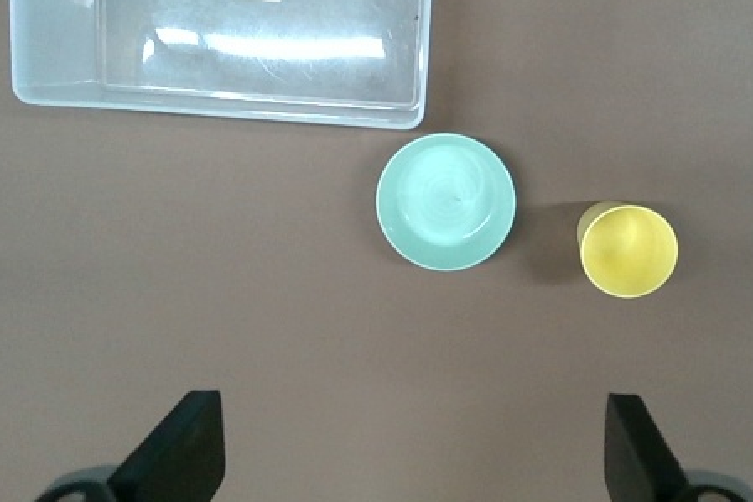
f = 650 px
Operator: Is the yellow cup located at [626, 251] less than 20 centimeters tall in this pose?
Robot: yes
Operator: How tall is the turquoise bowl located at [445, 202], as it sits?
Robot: 2.8 centimeters
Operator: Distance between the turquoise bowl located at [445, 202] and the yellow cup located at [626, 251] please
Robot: 16.7 centimeters
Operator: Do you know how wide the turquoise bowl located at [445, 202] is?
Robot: 11.9 centimeters
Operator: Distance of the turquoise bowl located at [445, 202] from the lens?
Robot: 59.9 centimeters
